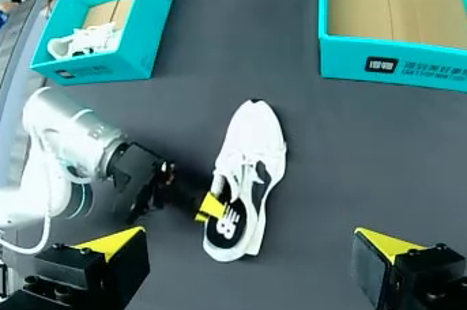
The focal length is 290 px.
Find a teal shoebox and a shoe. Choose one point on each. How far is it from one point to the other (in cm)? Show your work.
Teal shoebox: at (385, 29), depth ≈ 54.0 cm
Shoe: at (249, 162), depth ≈ 46.3 cm
Difference across the image ≈ 39.7 cm
Depth difference = 54.0 − 46.3 = 7.7 cm
Total distance = √(difference across the image² + depth difference²) = √(39.7² + 7.7²) = 40.4 cm
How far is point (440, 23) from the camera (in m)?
0.512
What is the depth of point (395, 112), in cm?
49.7
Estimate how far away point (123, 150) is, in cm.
41.5
